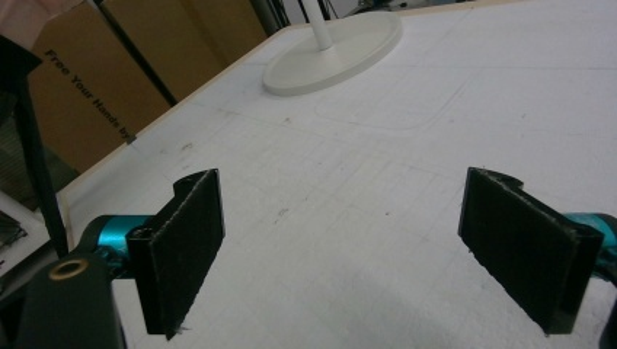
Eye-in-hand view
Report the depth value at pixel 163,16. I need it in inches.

Estimated at 68.9 inches.

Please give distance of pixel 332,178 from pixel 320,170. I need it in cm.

Around 1.7 centimetres.

